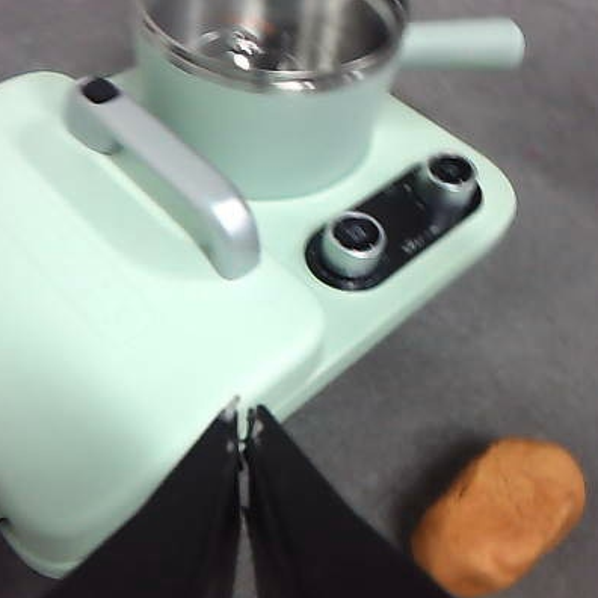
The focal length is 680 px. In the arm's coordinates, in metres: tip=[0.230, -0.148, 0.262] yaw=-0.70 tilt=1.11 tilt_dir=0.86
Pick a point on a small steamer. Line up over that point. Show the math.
Small steamer: pixel (269, 100)
Spot straight below the gripper: below the picture
Gap right in the picture ≈ 0.014 m
Gap up in the picture ≈ 0.237 m
Picture right, in the arm's axes = (cos(yaw), sin(yaw)) = (cos(-0.70), sin(-0.70)) = (0.765, -0.644)
Picture up, in the arm's axes = (-sin(yaw), cos(yaw)) = (0.644, 0.765)
Move = gap right × picture right + gap up × picture up = 0.014 × (0.765, -0.644) + 0.237 × (0.644, 0.765) = (0.163, 0.172) m
Goal = tip + move = (0.230, -0.148) + (0.163, 0.172) = (0.393, 0.024) m
Length of the move = √(0.163² + 0.172²) = 0.237 m
Lined up before the move (within 0.02 m)? 0.237 ≥ 0.02, so no
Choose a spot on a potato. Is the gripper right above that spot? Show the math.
Potato: pixel (502, 512)
Spot straight below the gripper: below the picture
Gap right in the picture ≈ 0.119 m
Gap up in the picture ≈ 0.070 m
Picture right, in the arm's axes = (cos(yaw), sin(yaw)) = (cos(-0.70), sin(-0.70)) = (0.765, -0.644)
Picture up, in the arm's axes = (-sin(yaw), cos(yaw)) = (0.644, 0.765)
Move = gap right × picture right + gap up × picture up = 0.119 × (0.765, -0.644) + 0.070 × (0.644, 0.765) = (0.136, -0.023) m
Goal = tip + move = (0.230, -0.148) + (0.136, -0.023) = (0.366, -0.171) m
Length of the move = √(0.136² + (-0.023)²) = 0.138 m
Lined up (within 0.02 m)? 0.138 ≥ 0.02, so no
